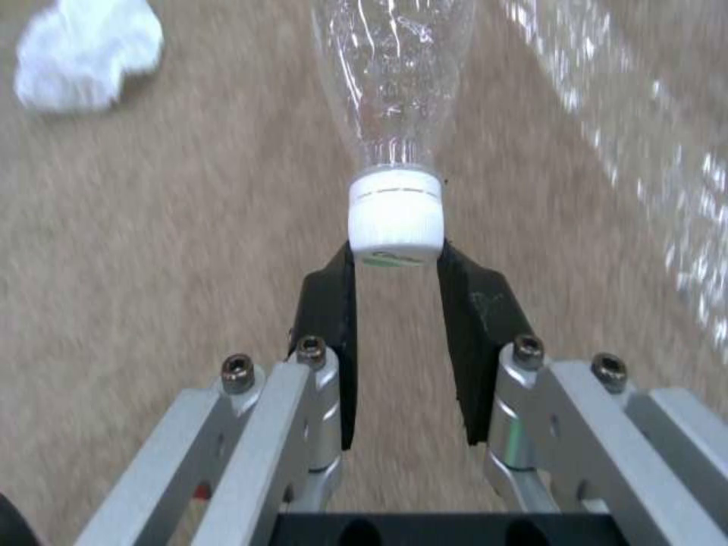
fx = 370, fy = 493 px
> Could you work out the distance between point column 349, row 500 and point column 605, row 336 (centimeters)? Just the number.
14.1
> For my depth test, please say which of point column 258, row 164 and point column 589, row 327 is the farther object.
point column 258, row 164
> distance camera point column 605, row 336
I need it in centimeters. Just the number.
17.9
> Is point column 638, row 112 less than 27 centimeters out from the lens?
yes
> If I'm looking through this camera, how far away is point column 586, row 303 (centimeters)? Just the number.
18.5
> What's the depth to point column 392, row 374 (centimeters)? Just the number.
19.8
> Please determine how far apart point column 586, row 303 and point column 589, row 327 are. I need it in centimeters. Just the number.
0.9
